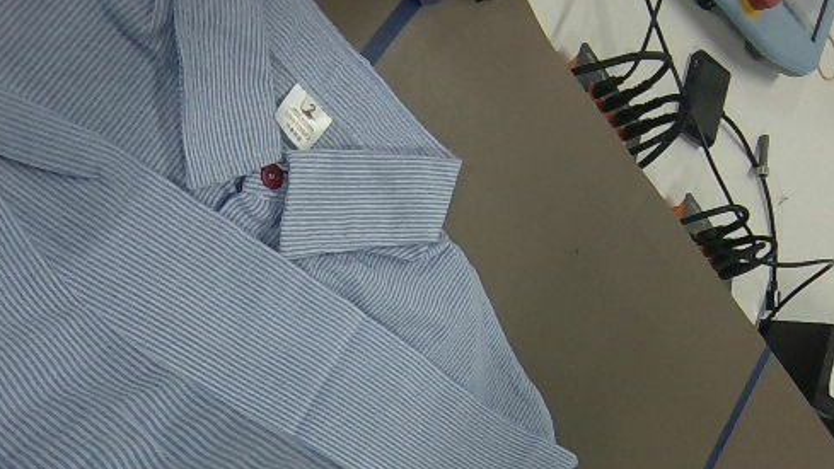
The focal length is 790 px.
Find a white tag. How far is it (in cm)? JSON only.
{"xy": [302, 116], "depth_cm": 38.5}
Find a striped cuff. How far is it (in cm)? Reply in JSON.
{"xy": [350, 200], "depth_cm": 39.9}
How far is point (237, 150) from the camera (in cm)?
36.5
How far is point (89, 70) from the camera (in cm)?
33.3
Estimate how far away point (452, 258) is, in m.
0.432
